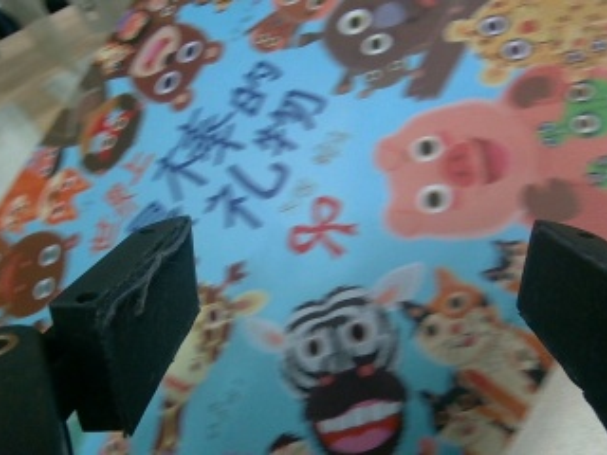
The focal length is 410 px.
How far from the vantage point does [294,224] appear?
5.96 inches

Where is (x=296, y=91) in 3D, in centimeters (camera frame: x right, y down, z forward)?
(-0.3, -5.7, 17.4)

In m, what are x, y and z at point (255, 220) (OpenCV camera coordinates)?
(-0.018, -0.003, 0.160)

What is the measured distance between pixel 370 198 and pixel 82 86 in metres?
0.18

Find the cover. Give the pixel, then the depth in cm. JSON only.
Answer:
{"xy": [298, 171], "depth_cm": 16.1}

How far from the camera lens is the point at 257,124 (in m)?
0.17

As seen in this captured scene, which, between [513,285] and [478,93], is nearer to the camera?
[513,285]

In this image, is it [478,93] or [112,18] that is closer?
[478,93]

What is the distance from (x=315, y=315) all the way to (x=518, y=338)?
2.50 inches

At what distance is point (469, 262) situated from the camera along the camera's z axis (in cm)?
13.1

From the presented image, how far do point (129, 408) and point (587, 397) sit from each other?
8.2cm

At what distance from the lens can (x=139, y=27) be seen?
225 mm

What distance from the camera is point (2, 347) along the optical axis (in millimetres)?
63

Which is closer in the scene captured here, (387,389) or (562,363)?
(562,363)

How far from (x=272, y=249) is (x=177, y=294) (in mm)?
66

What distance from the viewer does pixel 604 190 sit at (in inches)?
4.73

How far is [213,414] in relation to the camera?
13.6cm

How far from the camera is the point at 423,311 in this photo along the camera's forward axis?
0.430 feet
